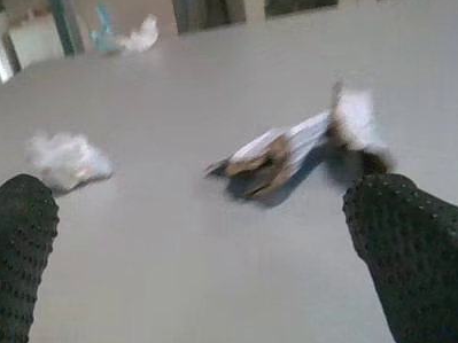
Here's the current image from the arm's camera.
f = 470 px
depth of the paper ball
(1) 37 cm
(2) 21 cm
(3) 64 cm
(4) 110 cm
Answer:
(1)
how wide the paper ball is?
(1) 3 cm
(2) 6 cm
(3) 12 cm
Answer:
(2)
